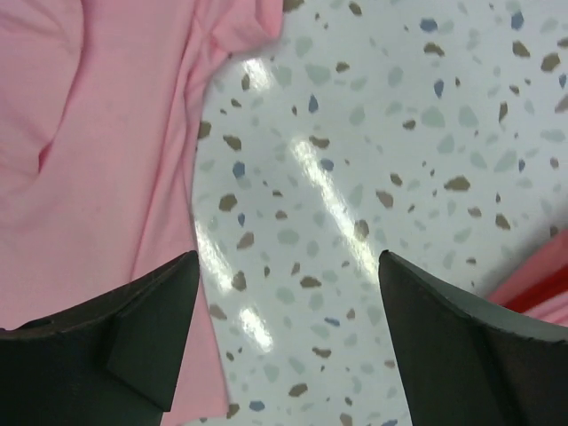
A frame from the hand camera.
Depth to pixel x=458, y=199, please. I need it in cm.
That's 33.3 cm.

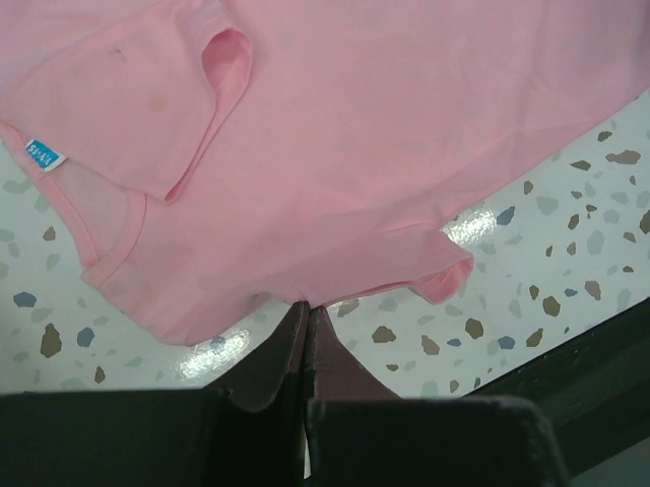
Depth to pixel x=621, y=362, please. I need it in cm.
That's 34.2 cm.

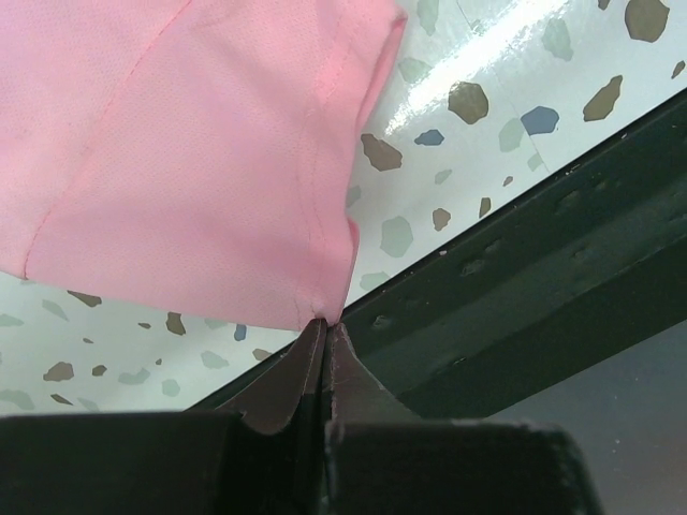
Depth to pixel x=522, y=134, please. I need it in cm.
That's 17.6 cm.

